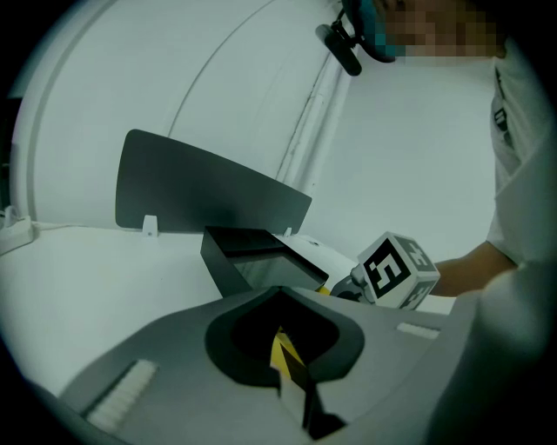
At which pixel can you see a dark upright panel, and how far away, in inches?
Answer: (209, 193), 14 inches
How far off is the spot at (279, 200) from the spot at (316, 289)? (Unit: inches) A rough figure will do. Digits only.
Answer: 16
